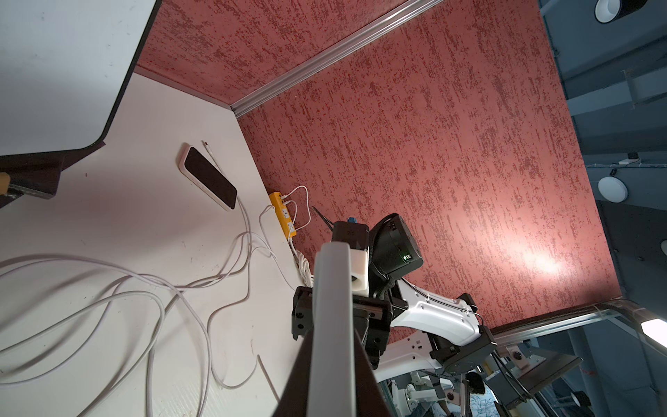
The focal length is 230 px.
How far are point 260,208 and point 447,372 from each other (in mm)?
596

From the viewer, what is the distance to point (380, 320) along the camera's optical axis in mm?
242

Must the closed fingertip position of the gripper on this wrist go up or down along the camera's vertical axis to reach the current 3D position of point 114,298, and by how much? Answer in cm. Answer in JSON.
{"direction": "down", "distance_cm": 5.3}

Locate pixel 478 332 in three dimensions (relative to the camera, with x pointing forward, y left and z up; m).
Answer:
(0.425, -0.269, -0.213)

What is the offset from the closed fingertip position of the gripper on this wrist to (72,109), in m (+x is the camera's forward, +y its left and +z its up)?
(0.135, 0.255, 0.140)

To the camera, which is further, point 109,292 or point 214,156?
point 214,156

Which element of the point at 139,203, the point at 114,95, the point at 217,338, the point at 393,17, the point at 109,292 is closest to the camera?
the point at 114,95

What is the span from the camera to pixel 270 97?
79.7cm

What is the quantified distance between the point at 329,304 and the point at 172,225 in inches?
16.97

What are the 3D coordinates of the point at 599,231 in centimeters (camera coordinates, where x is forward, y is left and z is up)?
(72.2, -83.2, -7.1)

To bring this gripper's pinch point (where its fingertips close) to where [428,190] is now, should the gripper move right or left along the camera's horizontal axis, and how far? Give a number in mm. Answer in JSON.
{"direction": "right", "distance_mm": 322}

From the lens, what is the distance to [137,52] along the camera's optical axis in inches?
9.68

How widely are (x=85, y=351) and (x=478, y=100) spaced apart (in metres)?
0.97

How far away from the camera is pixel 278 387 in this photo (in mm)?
509

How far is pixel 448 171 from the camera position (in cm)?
76.0

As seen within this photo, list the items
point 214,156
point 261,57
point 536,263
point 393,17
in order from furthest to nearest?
point 536,263 → point 393,17 → point 261,57 → point 214,156

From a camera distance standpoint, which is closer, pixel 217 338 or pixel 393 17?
pixel 217 338

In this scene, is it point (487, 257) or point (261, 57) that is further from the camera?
point (487, 257)

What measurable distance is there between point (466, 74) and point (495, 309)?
0.73 metres

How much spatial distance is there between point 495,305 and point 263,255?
2.584 ft

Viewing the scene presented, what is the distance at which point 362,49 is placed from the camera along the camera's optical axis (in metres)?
0.74

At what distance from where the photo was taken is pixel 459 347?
1.466 feet

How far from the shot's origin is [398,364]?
50.2 cm

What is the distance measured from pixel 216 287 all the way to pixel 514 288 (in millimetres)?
907

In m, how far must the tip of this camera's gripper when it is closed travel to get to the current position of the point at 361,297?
0.15

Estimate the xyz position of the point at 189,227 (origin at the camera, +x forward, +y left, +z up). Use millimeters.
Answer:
(436, 265, -35)

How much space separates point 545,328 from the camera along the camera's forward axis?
0.77 metres
